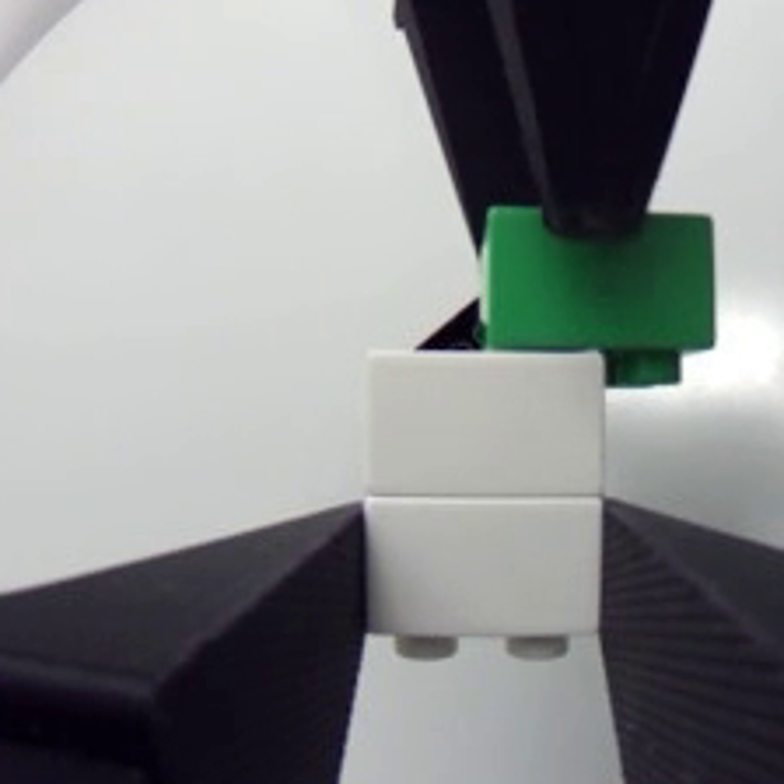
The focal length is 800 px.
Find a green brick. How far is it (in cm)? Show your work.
Location: (600, 292)
Edge pixels: (483, 293), (717, 303)
Size in pixels = sqrt((717 - 483)**2 + (303 - 293)**2) = 234 px
Real size ~ 3.3 cm
Depth = focal length * real size / size in pixels = 800 * 3.3 / 234 = 11.3 cm
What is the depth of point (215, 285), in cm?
39.7
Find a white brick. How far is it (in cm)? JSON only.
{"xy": [488, 477], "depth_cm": 10.4}
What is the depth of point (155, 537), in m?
0.319
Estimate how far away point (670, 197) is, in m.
0.339
